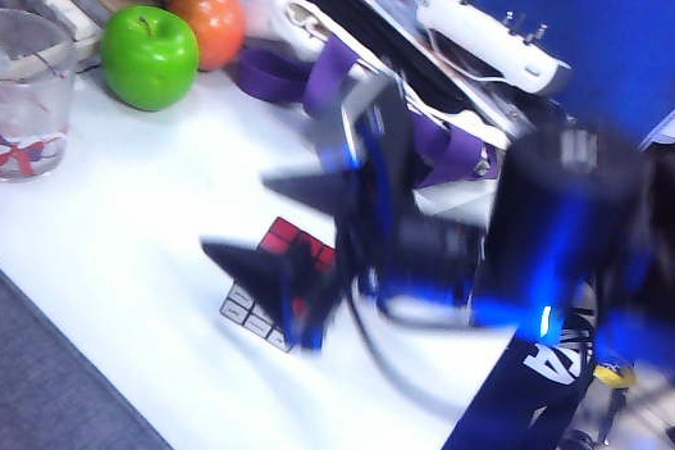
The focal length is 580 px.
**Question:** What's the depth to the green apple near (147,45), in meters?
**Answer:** Roughly 0.458 m.

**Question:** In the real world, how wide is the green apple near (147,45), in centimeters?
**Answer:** Best guess: 7.6 cm.

